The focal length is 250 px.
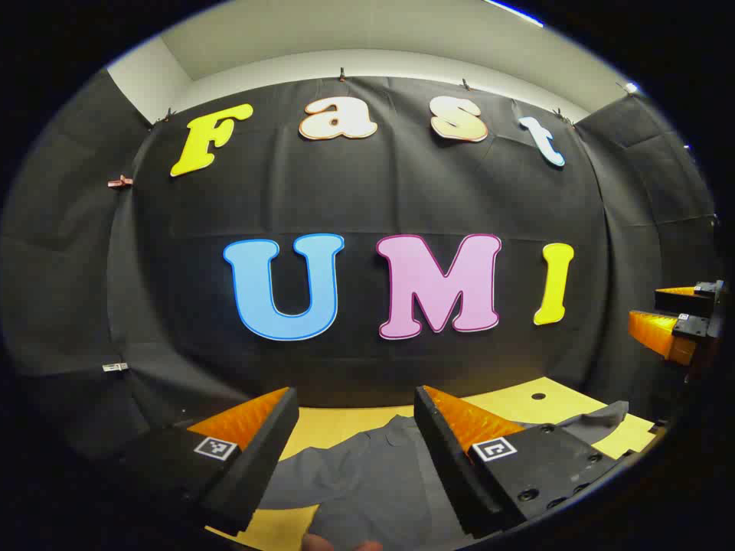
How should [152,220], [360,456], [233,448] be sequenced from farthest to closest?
[152,220], [360,456], [233,448]

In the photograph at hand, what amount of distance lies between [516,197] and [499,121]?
0.35m

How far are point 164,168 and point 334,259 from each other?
0.77 m

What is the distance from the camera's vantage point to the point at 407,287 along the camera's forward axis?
2.133 ft

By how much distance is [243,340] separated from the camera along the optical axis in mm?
632

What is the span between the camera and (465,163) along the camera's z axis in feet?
2.09

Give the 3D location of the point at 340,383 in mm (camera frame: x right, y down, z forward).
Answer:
(-80, 373, 679)

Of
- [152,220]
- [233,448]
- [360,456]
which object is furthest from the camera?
[152,220]

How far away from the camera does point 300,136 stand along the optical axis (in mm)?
631

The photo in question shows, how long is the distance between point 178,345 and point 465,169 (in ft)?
3.67

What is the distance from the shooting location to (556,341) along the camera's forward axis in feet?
2.23

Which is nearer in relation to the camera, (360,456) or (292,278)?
(360,456)

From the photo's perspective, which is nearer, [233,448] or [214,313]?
[233,448]

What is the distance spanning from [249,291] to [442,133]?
0.80 meters

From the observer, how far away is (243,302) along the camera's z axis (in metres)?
0.62

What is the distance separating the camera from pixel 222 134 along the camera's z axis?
0.60 metres

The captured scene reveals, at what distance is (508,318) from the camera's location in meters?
0.66

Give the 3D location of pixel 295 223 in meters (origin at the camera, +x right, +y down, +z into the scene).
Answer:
(-0.193, -0.161, 0.632)

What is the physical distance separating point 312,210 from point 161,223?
0.54 m

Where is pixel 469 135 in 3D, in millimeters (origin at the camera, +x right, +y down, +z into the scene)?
(340, -524, 630)

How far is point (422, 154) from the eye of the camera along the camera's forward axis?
646mm

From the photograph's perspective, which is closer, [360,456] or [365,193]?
[360,456]

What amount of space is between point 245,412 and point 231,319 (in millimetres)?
624
